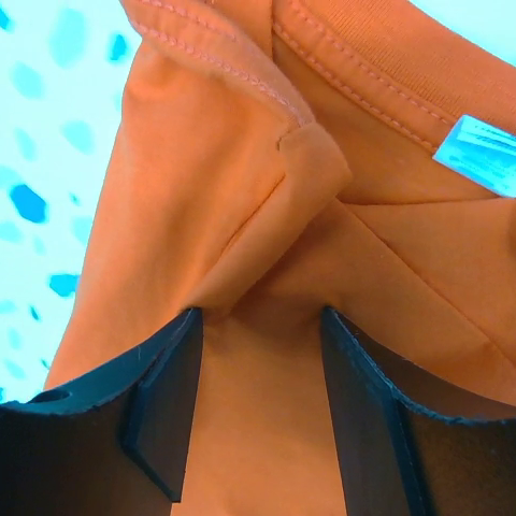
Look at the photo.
required lateral move for the small white tag seen at x=498, y=154:
Right
